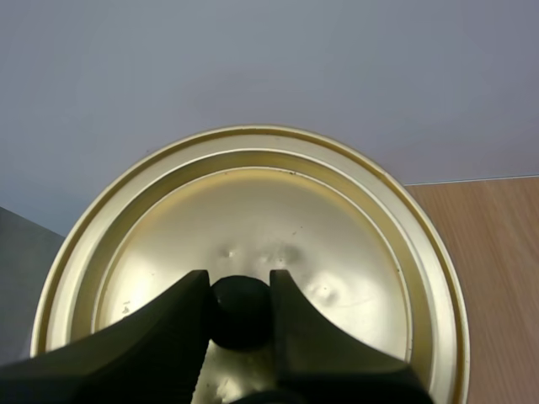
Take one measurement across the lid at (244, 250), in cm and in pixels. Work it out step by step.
Physical size: about 15.9 cm
Endpoints: (72, 230), (456, 276)
Size in the image = sqrt((456 - 72)^2 + (276 - 230)^2) = 387 px
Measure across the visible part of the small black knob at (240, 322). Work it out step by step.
Physical size: about 2.5 cm
Endpoints: (240, 275), (240, 349)
Size in the image = 349 - 275 = 74 px
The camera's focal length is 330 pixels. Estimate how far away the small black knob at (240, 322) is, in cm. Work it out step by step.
Depth = focal length * physical size / size in the image = 330 * 2.5 / 74 = 11.1 cm
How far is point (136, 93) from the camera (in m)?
0.226
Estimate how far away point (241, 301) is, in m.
0.108
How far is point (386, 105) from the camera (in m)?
0.231
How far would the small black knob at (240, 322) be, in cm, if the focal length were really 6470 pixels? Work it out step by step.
Depth = focal length * physical size / size in the image = 6470 * 2.5 / 74 = 218.6 cm
